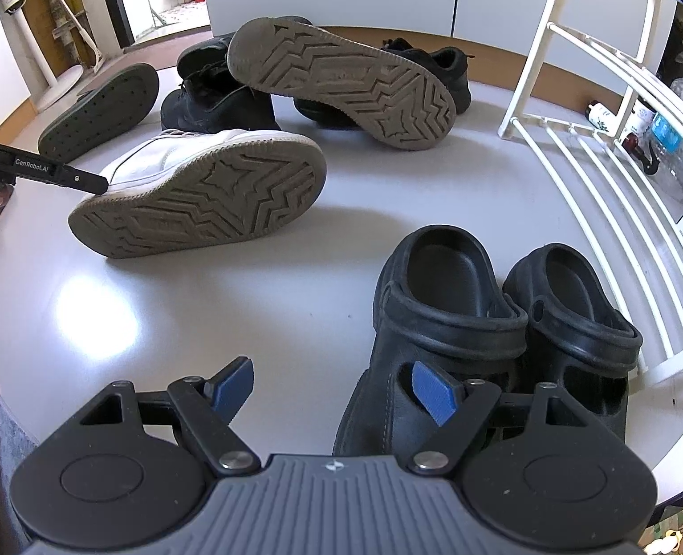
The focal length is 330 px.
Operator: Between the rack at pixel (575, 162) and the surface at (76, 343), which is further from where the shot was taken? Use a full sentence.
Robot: In this photo, of the surface at (76, 343) and the rack at pixel (575, 162), the more distant one is the rack at pixel (575, 162).
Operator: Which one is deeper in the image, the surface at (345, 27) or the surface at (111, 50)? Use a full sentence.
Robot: In terms of distance to the camera, between the surface at (111, 50) and the surface at (345, 27) the larger belongs to the surface at (111, 50).
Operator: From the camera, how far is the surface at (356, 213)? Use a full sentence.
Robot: The photo places the surface at (356, 213) at a depth of 13.9 inches.
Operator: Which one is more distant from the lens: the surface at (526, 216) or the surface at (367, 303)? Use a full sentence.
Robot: Looking at the surface at (526, 216) and the surface at (367, 303), the one further back is the surface at (526, 216).
